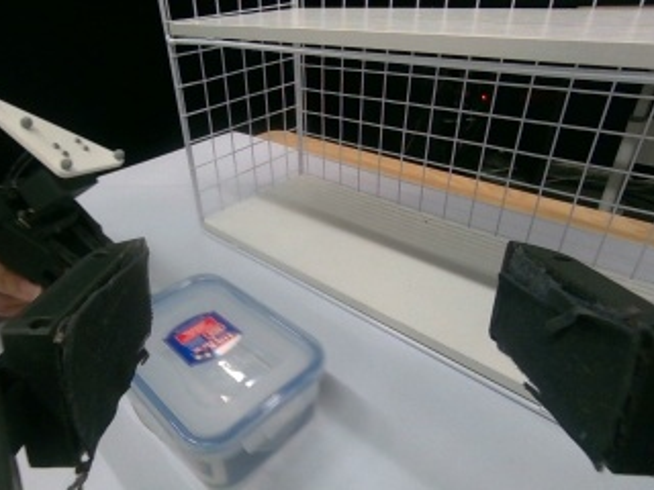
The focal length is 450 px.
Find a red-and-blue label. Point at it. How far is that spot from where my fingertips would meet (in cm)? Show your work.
Where the fingertips would meet: pixel (312, 270), depth ≈ 11.2 cm
Red-and-blue label: pixel (207, 335), depth ≈ 25.9 cm
Forward = object depth − fingertip depth = 25.9 − 11.2 = 14.7 cm
Right of the fingertips ≈ -4.9 cm
Down from the fingertips ≈ 4.7 cm
Distance = √(forward² + right² + down²) = √(14.7² + (-4.9)² + 4.7²) = 16.2 cm
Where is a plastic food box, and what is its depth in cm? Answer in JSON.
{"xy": [227, 378], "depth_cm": 23.0}
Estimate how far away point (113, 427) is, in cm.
26.8
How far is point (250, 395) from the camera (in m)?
0.220
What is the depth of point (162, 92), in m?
0.978
